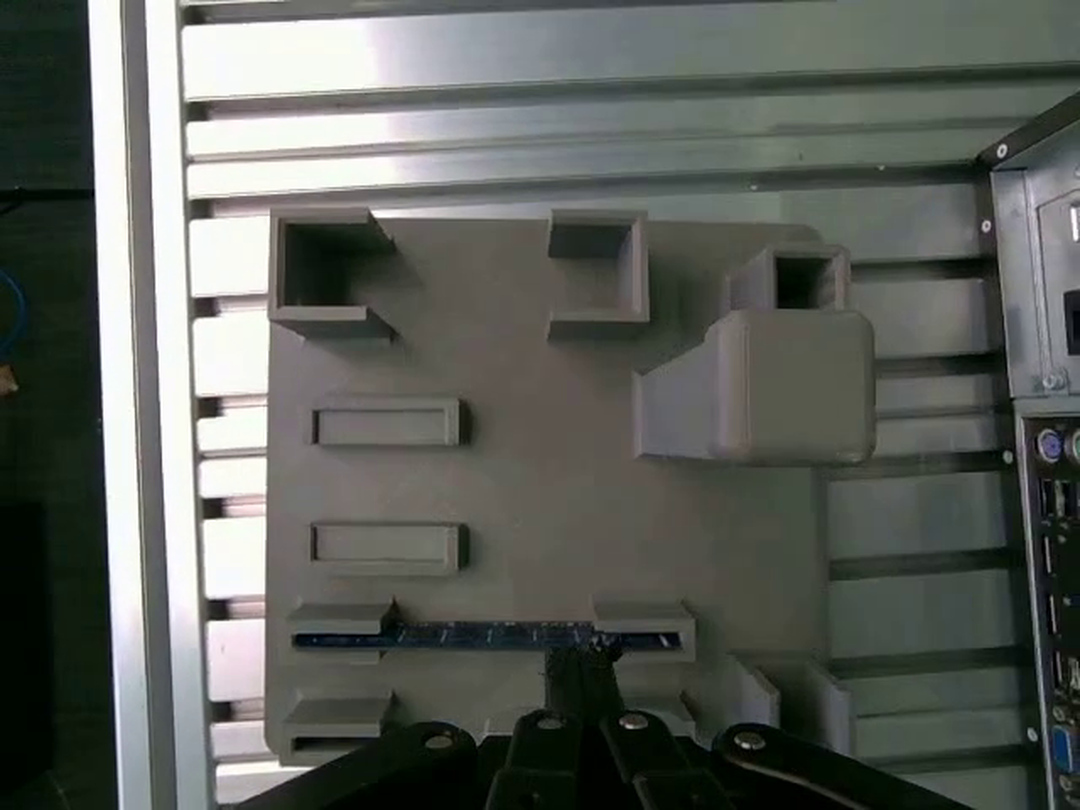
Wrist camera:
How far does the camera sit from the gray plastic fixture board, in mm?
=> 257
